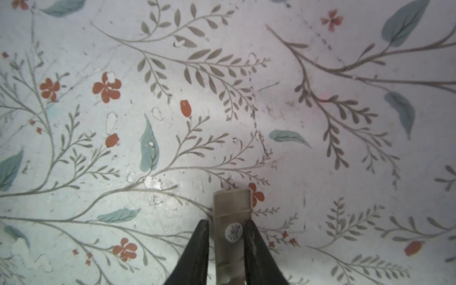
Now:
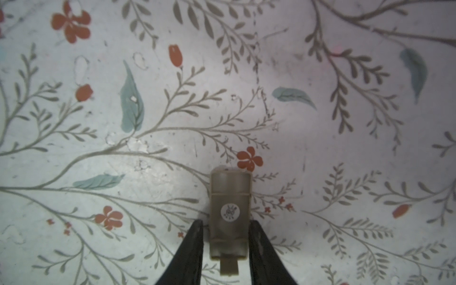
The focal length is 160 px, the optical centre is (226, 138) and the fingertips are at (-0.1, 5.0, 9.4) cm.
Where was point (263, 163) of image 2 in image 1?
[264, 198]
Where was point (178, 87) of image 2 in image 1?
[187, 133]
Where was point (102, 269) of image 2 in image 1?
out of view
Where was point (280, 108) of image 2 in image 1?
[277, 147]
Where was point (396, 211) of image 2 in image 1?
[408, 249]
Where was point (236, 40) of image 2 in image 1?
[235, 94]
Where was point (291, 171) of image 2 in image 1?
[292, 206]
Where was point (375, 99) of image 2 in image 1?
[367, 137]
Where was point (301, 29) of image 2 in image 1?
[290, 82]
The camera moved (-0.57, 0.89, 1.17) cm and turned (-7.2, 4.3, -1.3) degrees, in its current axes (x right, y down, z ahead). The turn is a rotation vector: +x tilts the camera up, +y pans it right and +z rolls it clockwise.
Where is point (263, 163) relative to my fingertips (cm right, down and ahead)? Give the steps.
Match in image 1: (264, 198)
Lens distortion: small
Without the rotation = (264, 198) rotated by (7.2, -4.3, 1.3) degrees = (249, 176)
Disparity in x = 249 - 263 = -14 px
Pixels from centre = 249 - 226 = 23 px
Depth = (focal length * move right - pixels from centre * move ahead) / disparity = (160 * (-0.57) - 23 * 1.17) / (-14) = (-91.2 - 26.91) / (-14) = -118.11 / (-14) = 8.4 cm
Right of the camera = (x - centre x) * depth / focal length = (263 - 226) * 8.4 / 160 = 1.9 cm
Down from the camera = (y - centre y) * depth / focal length = (163 - 138) * 8.4 / 160 = 1.3 cm
From the fingertips = (right, down, depth) - fingertips = (1.9, 1.3, 8.4) - (-0.1, 5.0, 9.4) = (2.0, -3.7, -1.0) cm
Between the fingers? no
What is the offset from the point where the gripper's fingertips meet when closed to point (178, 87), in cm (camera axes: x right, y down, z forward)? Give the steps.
Match in image 1: (187, 133)
Lens distortion: small, but non-square pixels can throw off triangulation
Depth by eye: about 8.1 cm
Right of the camera: about -2.4 cm
Down from the camera: about -2.4 cm
From the fingertips = (right, down, depth) - fingertips = (-2.4, -2.4, 8.1) - (-0.1, 5.0, 9.4) = (-2.3, -7.4, -1.3) cm
Between the fingers? no
